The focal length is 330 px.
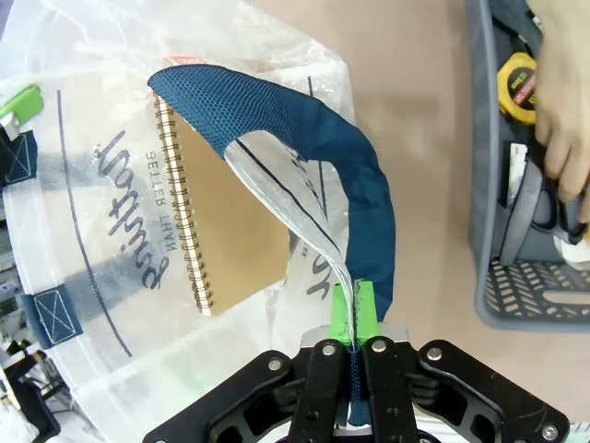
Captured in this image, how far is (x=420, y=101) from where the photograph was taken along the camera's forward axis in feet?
0.994

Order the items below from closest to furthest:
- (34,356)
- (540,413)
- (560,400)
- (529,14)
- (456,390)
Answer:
1. (540,413)
2. (456,390)
3. (529,14)
4. (560,400)
5. (34,356)

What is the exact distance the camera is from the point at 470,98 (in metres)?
0.289

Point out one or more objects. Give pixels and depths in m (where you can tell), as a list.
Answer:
- yellow tape measure [518, 87]: 0.260 m
- navy handle [371, 212]
- tan spiral notebook [227, 221]: 0.288 m

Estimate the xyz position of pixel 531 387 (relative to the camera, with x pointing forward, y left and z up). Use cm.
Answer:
(34.3, -32.8, -22.1)

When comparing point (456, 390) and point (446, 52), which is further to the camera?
point (446, 52)

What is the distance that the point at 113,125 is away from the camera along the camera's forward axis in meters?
0.240

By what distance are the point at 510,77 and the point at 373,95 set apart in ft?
0.480

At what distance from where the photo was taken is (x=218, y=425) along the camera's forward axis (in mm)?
77

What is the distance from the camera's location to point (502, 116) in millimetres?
283

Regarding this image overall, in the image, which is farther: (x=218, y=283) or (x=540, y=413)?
(x=218, y=283)

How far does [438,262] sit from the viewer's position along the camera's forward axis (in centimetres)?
33.9

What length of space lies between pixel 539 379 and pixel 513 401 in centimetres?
41.9

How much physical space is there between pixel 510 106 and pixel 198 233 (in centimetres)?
31.5

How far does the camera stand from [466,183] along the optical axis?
312 millimetres

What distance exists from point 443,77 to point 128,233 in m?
0.329

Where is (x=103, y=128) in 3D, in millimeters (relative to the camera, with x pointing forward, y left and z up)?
(234, 158, 82)

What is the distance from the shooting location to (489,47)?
0.576ft
